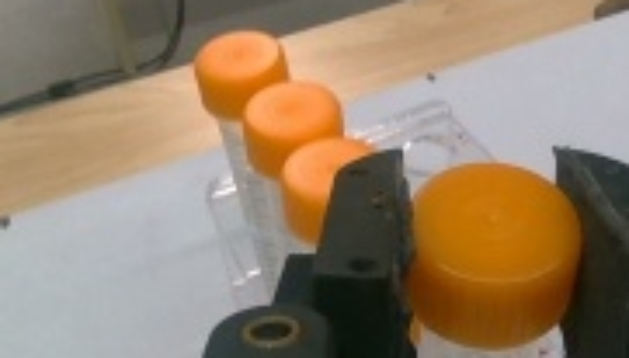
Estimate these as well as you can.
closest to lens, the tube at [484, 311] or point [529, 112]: the tube at [484, 311]
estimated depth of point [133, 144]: 39 cm
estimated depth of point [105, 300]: 29 cm
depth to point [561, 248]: 9 cm
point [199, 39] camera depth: 170 cm
